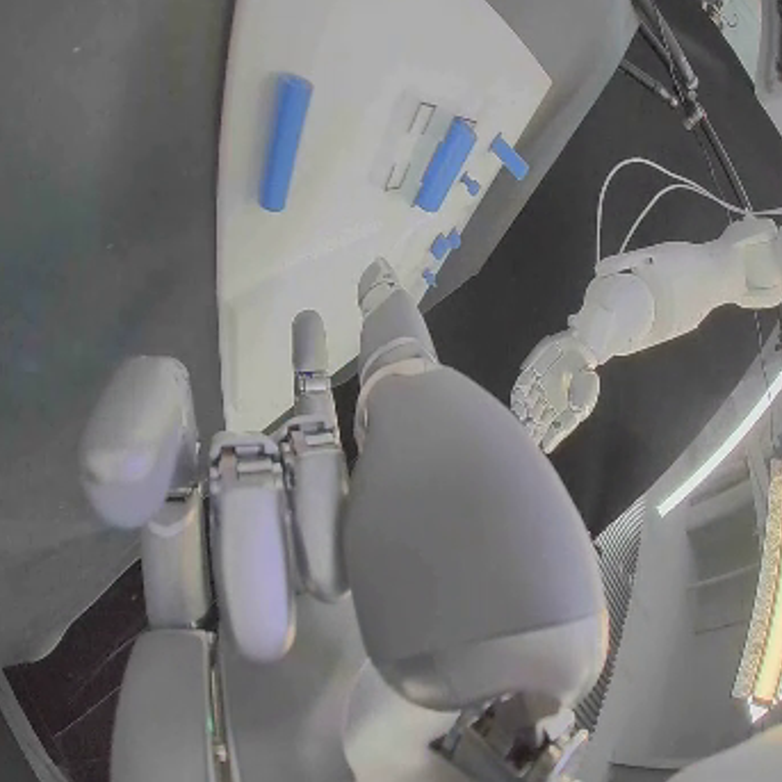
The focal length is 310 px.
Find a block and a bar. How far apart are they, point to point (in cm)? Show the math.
Block: at (445, 165), depth ≈ 18.8 cm
Bar: at (286, 142), depth ≈ 10.4 cm
Difference across the image ≈ 9.6 cm
Depth difference = 18.8 − 10.4 = 8.4 cm
Straight-line distance = √(difference across the image² + depth difference²) = √(9.6² + 8.4²) = 12.8 cm
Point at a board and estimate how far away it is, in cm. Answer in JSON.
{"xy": [365, 60], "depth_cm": 11.2}
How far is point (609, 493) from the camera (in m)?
1.046
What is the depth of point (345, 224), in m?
0.205
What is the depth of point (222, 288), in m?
0.156
